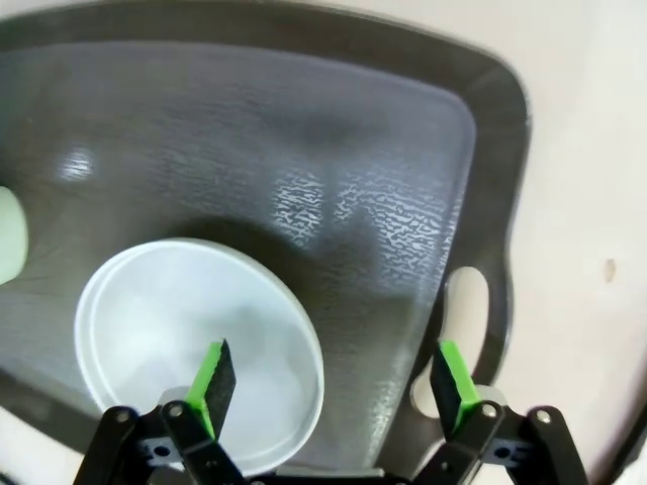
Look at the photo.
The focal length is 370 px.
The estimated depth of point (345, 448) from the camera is 20.6 cm.
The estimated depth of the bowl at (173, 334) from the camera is 16.9 cm.
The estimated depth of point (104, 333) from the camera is 14.8 cm.
